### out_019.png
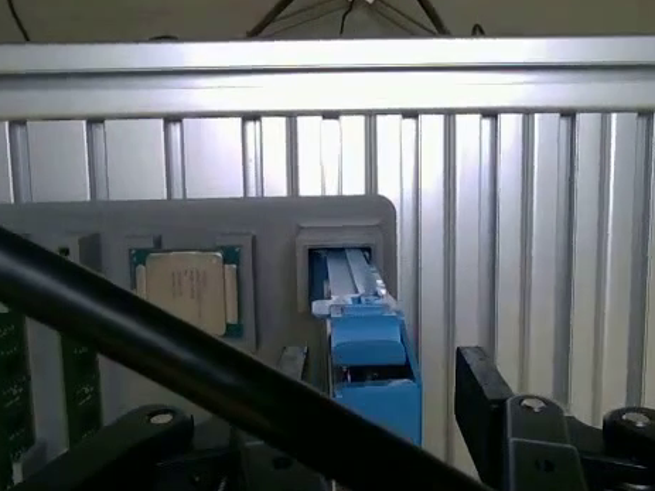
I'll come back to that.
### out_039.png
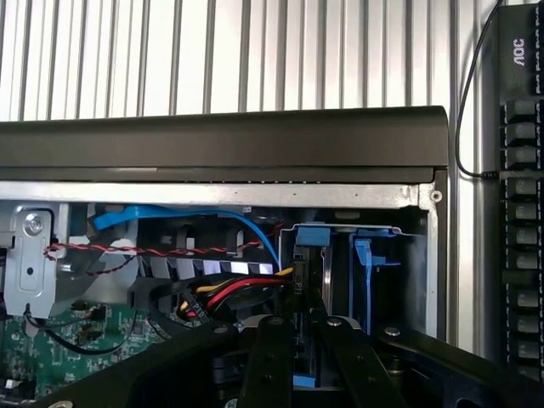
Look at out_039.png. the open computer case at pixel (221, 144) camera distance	164 millimetres.
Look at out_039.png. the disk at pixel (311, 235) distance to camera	165 millimetres.
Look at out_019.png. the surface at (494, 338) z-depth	290 millimetres.
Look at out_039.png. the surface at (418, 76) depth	319 millimetres.
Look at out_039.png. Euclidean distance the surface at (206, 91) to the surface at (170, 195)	226 millimetres.
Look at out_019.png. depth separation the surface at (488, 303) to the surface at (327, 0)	701 millimetres.
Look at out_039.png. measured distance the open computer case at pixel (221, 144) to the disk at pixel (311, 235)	63 millimetres.
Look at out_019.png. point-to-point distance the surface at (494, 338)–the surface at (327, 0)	861 millimetres.
